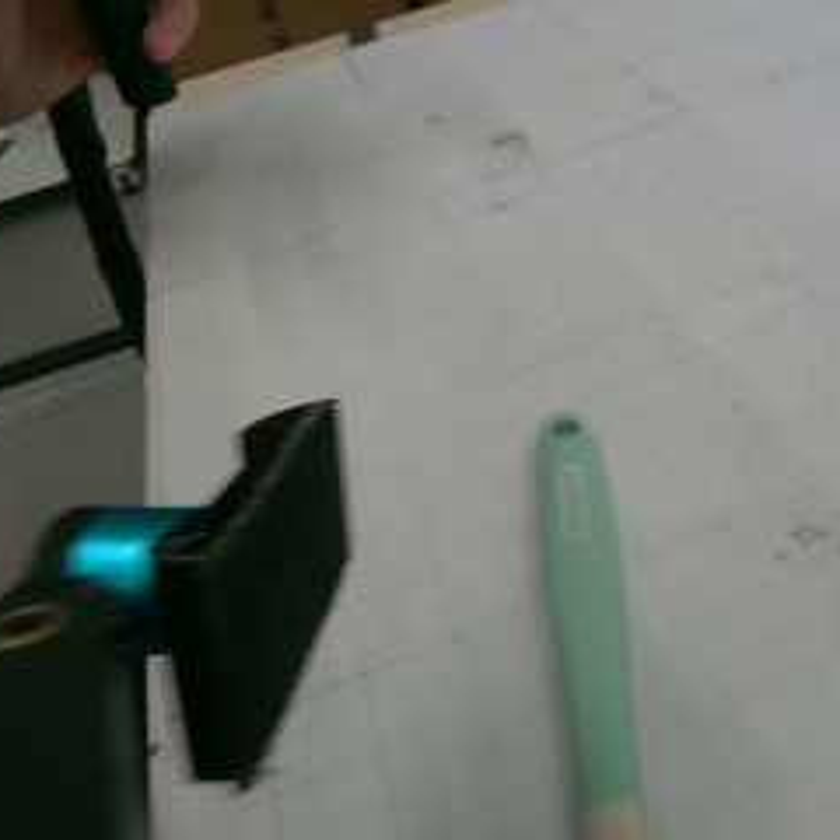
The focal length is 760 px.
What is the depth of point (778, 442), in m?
0.206
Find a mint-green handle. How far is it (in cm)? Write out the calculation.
Position in the image: (579, 537)
Edge pixels: (555, 614), (624, 607)
Apparent size = sqrt((624 - 555)^2 + (614 - 607)^2) = 69 px
Physical size: about 1.6 cm
Distance = focal length * physical size / apparent size = 760 * 1.6 / 69 = 17.6 cm
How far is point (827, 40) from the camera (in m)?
0.377
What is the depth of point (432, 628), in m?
0.183
